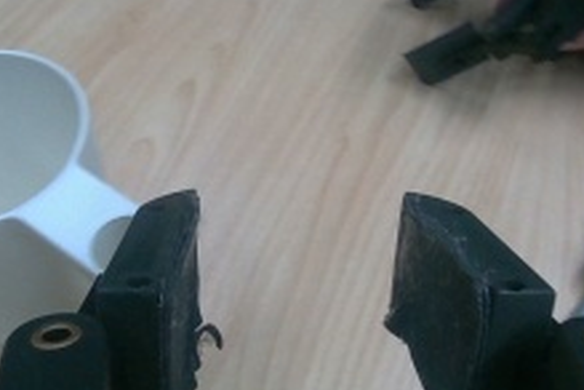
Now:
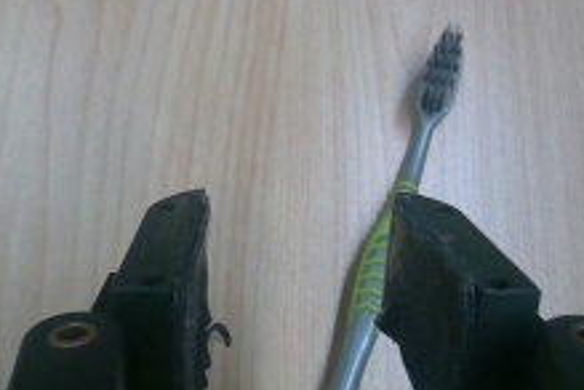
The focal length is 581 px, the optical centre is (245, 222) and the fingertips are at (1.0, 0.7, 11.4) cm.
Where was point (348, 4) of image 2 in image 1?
[551, 196]
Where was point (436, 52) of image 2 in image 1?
out of view
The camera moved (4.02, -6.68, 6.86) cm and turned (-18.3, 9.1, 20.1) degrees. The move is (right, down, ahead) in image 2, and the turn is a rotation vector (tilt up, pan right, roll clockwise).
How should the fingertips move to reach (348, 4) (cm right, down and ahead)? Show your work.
Match in image 1: (551, 196)
Lens distortion: small
With the camera's turn undone = (551, 196) rotated by (18.3, -9.1, -20.1) degrees = (404, -82)
Shift in y = -82 - 4 = -86 px
Pixels from centre = -82 - 222 = -304 px
Depth = (focal length × move down - pixels from centre × move ahead) / shift = (581 × (-6.68) - (-304) × 6.86) / (-86) = (-3881.08 - (-2085.44)) / (-86) = -1795.64 / (-86) = 20.9 cm
Right of the camera = (x - centre x) × depth / focal length = (348 - 245) × 20.9 / 581 = 3.7 cm
Down from the camera = (y - centre y) × depth / focal length = (4 - 222) × 20.9 / 581 = -7.8 cm
Offset = (right, down, depth) - fingertips = (3.7, -7.8, 20.9) - (1.0, 0.7, 11.4) = (2.7, -8.5, 9.5) cm
Between the fingers? no
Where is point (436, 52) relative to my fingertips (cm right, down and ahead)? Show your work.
Match in image 1: out of view, so can't triangulate
Estimated depth ≈ 19.5 cm
Right of the camera = (x - centre x) × depth / focal length = (436 - 245) × 19.5 / 581 = 6.4 cm
Down from the camera = (y - centre y) × depth / focal length = (52 - 222) × 19.5 / 581 = -5.7 cm
Offset = (right, down, depth) - fingertips = (6.4, -5.7, 19.5) - (1.0, 0.7, 11.4) = (5.4, -6.4, 8.1) cm
Between the fingers? no
